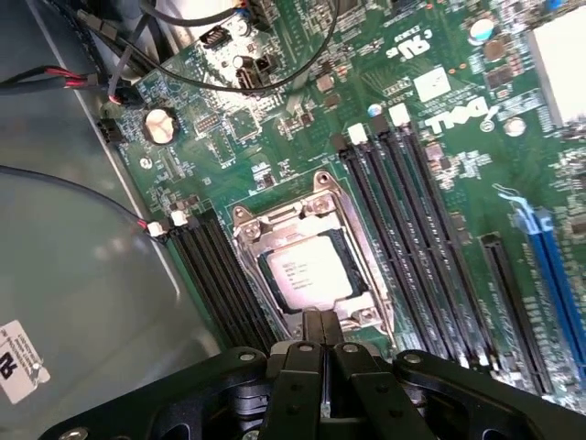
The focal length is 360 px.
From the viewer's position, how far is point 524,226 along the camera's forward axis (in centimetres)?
16.6

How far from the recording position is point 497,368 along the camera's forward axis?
19.6 centimetres

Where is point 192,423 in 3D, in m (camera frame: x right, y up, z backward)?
(-0.025, -0.049, -0.089)

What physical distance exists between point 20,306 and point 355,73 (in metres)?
0.19

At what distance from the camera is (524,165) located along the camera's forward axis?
16.8 centimetres

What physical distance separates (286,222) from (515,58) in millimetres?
134

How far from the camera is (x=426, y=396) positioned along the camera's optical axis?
9.7cm

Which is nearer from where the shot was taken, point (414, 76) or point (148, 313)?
point (414, 76)

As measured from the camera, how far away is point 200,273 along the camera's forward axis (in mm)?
241

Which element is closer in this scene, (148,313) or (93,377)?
(93,377)

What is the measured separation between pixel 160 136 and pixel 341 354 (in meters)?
0.17

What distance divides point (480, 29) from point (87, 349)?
239 millimetres

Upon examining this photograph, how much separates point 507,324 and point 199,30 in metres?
0.24

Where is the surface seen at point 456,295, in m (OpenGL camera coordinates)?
(0.088, -0.038, -0.192)

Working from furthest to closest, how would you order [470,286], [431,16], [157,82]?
[157,82], [470,286], [431,16]

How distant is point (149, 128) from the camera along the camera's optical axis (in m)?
0.22

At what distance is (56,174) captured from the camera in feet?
0.64

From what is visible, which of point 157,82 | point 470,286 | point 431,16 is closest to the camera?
point 431,16

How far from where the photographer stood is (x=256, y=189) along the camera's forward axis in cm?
21.4

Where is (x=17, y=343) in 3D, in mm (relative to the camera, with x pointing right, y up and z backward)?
(-119, -51, -154)

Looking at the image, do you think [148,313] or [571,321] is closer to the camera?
[571,321]

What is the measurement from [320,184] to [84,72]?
171 mm

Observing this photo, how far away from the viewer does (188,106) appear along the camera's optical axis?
0.694 feet
